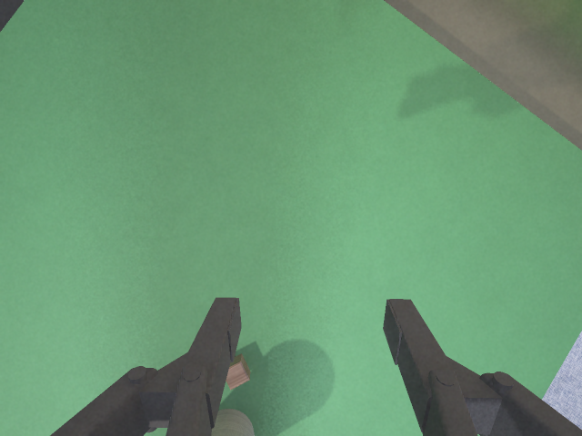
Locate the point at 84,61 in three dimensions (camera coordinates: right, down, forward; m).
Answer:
(-0.195, -0.147, 0.300)

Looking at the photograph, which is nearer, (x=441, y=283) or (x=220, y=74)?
(x=220, y=74)

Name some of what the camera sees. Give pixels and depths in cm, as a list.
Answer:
- block (237, 372): 29.4 cm

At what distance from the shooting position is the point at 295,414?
1.048ft

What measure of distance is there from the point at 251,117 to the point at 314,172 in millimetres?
82

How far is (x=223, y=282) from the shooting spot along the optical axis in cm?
31.3

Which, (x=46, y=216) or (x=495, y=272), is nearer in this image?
(x=46, y=216)

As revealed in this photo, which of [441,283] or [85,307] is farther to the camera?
[441,283]

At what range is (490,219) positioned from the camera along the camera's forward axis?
342 mm

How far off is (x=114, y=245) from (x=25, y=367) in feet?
0.45

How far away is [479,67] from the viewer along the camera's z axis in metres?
0.41

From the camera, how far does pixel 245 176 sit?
12.42 inches

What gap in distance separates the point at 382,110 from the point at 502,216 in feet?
0.57

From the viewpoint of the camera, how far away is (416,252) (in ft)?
1.09

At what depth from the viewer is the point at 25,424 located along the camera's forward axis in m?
0.29

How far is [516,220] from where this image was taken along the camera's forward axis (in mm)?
345

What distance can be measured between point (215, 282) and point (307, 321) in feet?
0.33

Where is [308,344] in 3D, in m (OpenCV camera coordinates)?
(0.018, 0.127, 0.321)
